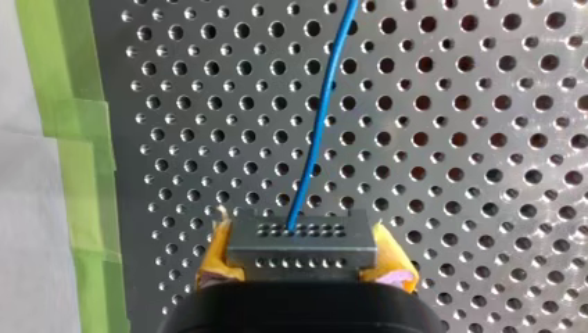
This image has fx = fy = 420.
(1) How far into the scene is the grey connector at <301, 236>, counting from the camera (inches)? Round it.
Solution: It's 4 in away.
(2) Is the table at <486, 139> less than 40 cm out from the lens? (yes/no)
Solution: Yes.
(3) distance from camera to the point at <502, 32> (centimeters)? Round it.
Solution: 21 cm, roughly.
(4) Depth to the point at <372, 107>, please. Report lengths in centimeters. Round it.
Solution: I'd say 23 cm.
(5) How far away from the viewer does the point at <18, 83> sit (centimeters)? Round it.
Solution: 27 cm.
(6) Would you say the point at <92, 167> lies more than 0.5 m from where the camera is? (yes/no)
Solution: No.
